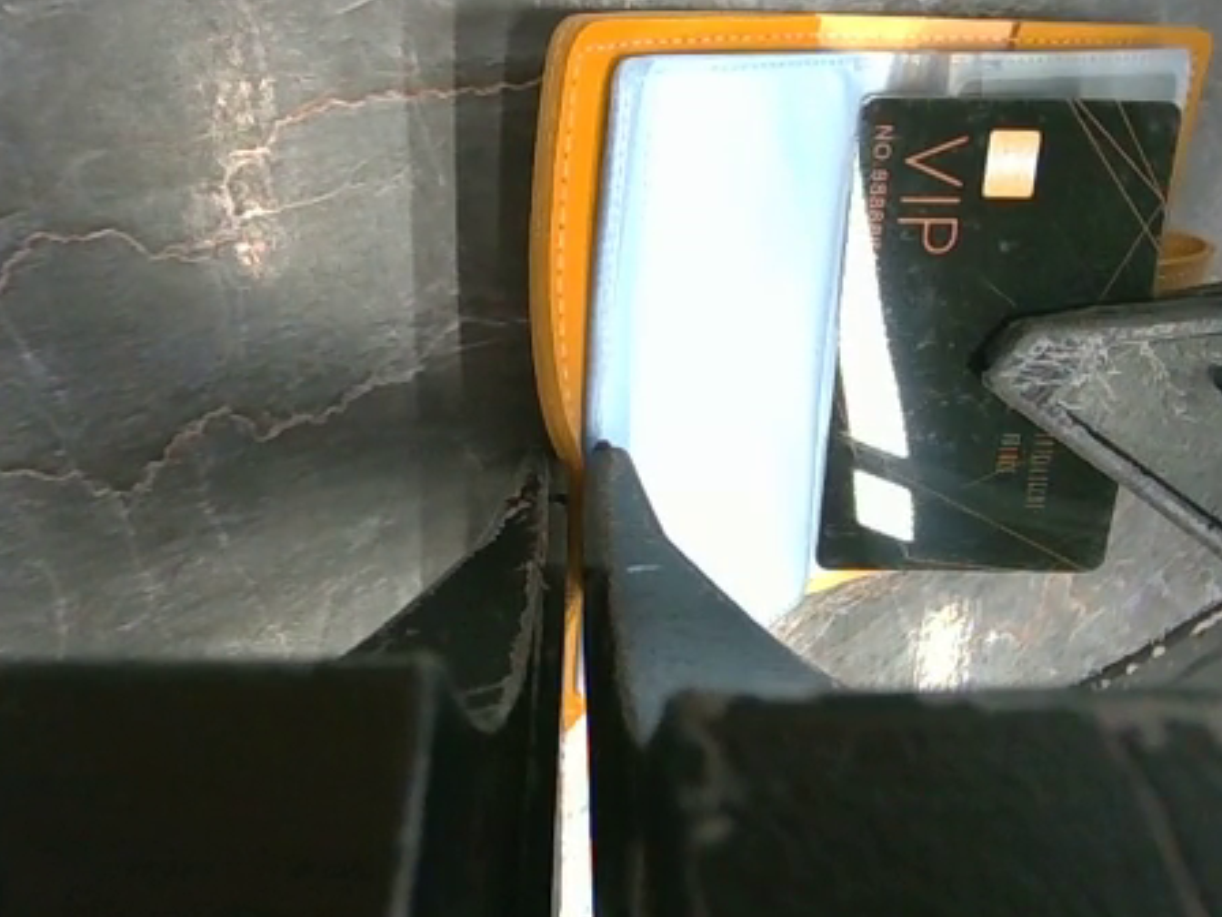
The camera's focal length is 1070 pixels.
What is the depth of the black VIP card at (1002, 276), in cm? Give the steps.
Real span ≈ 8.1 cm
Endpoints: (972, 567), (1021, 103)
Span in the image = √((1021 - 972)² + (567 - 103)²) = 467 px
Distance from the camera = focal length · real span / span in the image = 1070 · 8.1 / 467 = 18.6 cm
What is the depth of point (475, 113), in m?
0.14
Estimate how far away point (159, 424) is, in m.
0.12
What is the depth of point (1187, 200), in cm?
25.0
